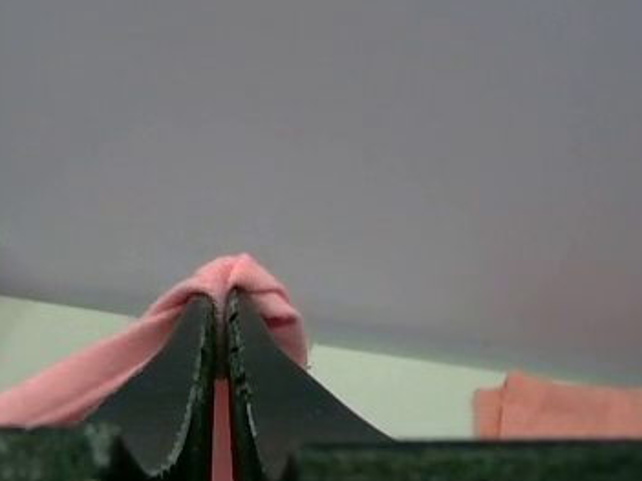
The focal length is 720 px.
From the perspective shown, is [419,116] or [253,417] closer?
[253,417]

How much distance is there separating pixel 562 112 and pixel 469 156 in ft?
0.32

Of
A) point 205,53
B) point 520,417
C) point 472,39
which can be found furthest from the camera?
point 520,417

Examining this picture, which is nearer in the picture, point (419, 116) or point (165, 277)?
point (419, 116)

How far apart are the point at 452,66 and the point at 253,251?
0.34 m

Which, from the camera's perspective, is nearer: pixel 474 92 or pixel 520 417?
pixel 474 92

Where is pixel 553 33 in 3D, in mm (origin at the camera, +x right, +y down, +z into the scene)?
(208, -187, 667)

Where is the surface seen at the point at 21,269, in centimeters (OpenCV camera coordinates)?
(-43.8, 4.4, 101.3)

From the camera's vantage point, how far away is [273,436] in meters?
0.08

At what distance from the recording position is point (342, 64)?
722 mm

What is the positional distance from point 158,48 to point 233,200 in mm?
203

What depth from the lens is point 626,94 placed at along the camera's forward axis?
2.266 feet

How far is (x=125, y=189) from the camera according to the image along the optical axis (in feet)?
2.88

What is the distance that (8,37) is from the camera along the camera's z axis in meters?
0.77

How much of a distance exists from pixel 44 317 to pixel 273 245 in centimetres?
36.3

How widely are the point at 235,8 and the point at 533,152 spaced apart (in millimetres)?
332

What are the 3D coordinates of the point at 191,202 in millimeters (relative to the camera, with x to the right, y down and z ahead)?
(-159, -47, 869)

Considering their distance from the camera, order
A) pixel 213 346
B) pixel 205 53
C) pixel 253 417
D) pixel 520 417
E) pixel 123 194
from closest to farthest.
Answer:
pixel 253 417, pixel 213 346, pixel 205 53, pixel 520 417, pixel 123 194

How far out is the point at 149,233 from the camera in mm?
916

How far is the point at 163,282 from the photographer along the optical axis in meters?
0.96

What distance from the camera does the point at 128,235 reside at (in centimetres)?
92.5

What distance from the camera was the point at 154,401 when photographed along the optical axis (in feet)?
0.29

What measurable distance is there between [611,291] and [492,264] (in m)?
0.13
